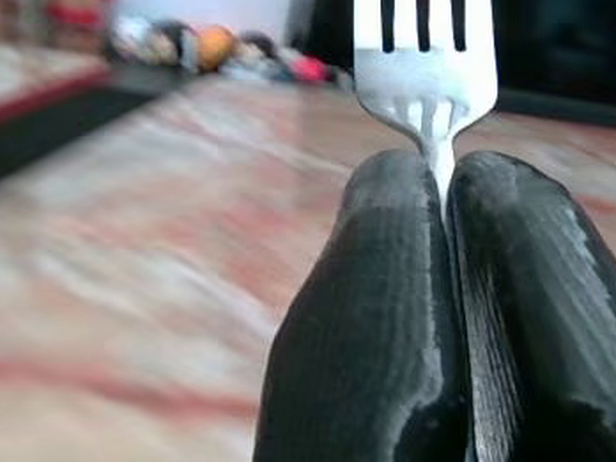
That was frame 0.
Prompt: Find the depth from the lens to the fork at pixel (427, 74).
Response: 11.7 centimeters

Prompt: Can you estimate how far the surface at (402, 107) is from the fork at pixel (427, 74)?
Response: 0.7 centimeters

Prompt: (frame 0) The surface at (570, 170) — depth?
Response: 73.8 centimeters

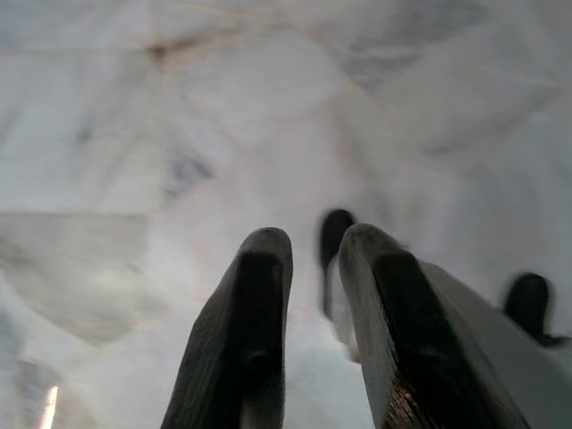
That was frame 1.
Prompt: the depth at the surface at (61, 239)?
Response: 75.2 centimeters

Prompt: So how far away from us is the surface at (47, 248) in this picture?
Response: 75.7 centimeters

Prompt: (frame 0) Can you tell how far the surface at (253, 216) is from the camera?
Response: 51.7 centimeters

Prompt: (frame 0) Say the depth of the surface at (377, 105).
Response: 11.6 centimeters

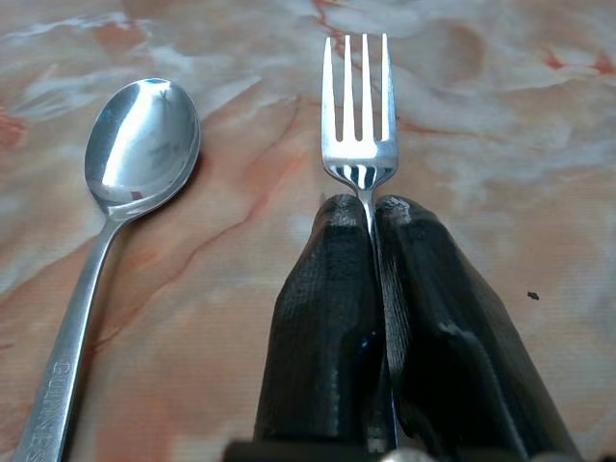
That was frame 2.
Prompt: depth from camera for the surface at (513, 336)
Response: 6.2 centimeters

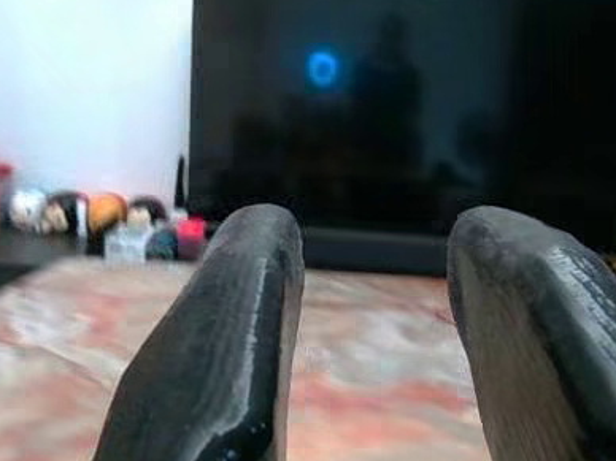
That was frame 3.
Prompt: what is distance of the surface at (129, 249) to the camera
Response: 139.4 centimeters

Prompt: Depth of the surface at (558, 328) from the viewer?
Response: 6.5 centimeters

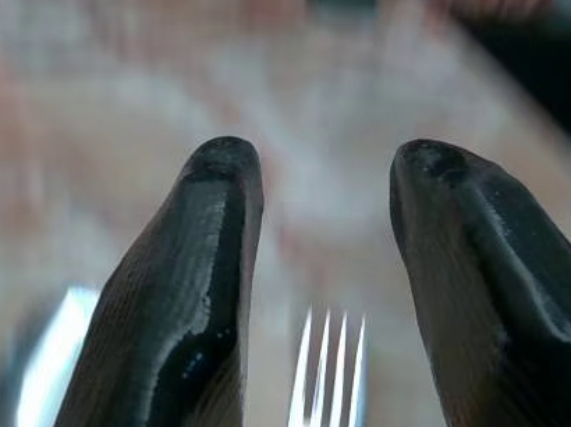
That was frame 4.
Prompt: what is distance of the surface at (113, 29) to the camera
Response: 44.5 centimeters

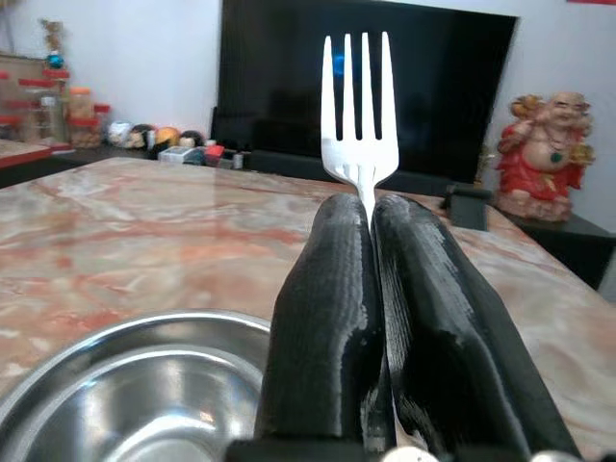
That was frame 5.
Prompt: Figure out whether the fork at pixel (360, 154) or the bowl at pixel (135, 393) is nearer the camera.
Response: the fork

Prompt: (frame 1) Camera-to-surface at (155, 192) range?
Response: 70.4 centimeters

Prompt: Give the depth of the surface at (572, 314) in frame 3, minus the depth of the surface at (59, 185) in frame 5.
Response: -60.2 centimeters

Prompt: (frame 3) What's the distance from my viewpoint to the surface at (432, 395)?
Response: 51.2 centimeters

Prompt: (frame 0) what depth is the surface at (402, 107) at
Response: 11.5 centimeters

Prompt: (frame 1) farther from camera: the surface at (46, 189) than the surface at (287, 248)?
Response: yes

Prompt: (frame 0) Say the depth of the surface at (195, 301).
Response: 39.2 centimeters

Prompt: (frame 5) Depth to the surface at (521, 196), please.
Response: 139.9 centimeters

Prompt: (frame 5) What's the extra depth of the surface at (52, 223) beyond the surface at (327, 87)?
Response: 37.6 centimeters

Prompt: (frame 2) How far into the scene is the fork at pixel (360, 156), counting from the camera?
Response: 13.7 centimeters

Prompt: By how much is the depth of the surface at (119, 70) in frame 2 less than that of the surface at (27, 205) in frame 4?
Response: 5.6 centimeters

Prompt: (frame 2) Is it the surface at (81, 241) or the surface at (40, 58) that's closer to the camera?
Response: the surface at (81, 241)

